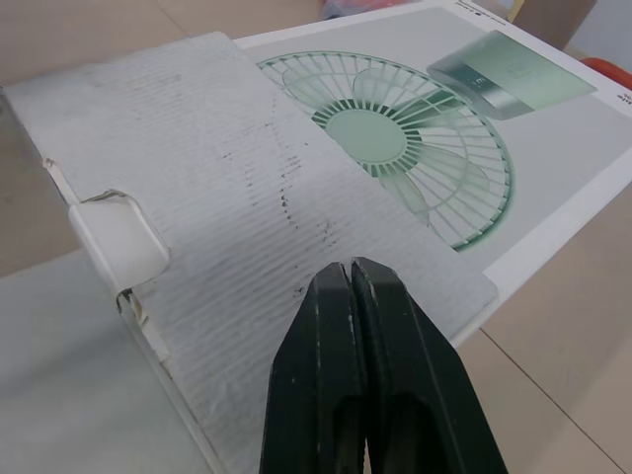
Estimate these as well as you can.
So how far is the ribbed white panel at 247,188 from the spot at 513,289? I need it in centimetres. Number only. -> 8.9
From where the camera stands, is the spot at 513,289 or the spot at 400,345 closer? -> spot at 400,345
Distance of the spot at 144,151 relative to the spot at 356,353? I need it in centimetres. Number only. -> 10.4
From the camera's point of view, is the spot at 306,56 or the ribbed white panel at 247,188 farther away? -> spot at 306,56
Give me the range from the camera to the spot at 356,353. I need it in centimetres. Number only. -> 6.6
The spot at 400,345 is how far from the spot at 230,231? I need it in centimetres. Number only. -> 6.7
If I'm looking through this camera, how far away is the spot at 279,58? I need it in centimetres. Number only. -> 17.5
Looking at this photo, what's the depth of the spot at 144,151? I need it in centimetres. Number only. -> 13.0
